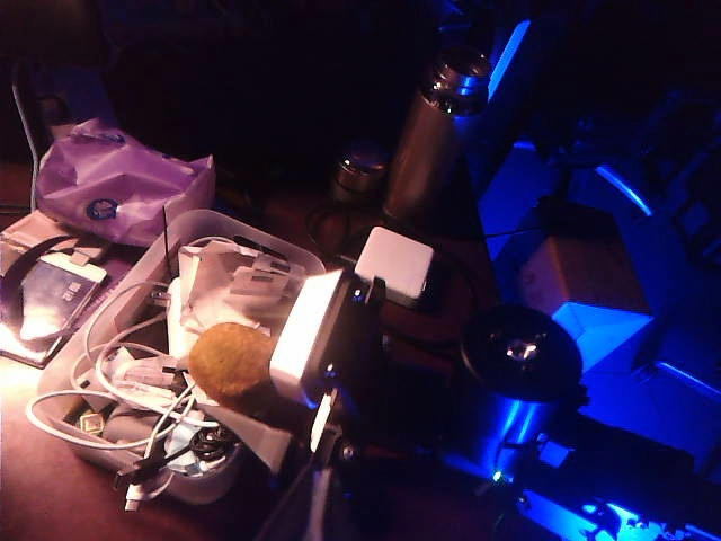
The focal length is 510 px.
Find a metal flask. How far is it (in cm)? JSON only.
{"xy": [452, 96], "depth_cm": 50.2}
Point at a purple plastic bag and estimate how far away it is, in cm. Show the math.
Position in the image: (106, 185)
Edge pixels: (108, 239), (139, 142)
Size in the image = √((139 − 108)² + (239 − 142)²) = 102 px
Physical size ≈ 9.8 cm
Depth = focal length × physical size / size in the image = 510 × 9.8 / 102 = 49.0 cm
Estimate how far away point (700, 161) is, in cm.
178.8
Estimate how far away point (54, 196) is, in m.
0.472
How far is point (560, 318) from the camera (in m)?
0.629
